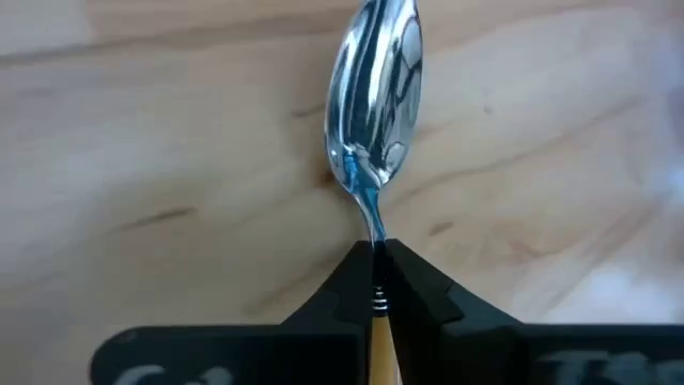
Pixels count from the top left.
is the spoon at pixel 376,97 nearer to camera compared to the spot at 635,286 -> Yes.
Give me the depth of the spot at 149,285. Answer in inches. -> 3.4 inches.
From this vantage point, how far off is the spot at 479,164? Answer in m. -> 0.139 metres.
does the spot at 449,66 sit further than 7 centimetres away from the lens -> Yes.
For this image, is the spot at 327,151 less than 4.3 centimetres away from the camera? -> No.
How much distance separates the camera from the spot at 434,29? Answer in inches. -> 5.2 inches.
